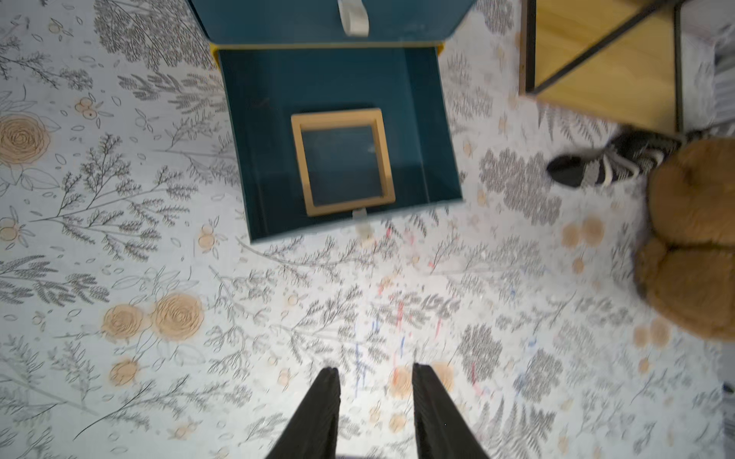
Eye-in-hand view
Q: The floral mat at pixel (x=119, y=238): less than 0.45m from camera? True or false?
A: True
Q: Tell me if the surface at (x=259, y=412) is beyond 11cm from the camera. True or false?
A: True
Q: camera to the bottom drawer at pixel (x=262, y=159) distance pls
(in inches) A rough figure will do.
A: 10in
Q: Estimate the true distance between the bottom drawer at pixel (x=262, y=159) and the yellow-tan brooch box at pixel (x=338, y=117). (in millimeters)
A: 85mm
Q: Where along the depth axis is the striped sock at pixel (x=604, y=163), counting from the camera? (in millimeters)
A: 324mm
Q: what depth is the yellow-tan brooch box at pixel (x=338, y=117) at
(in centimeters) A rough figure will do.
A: 26cm
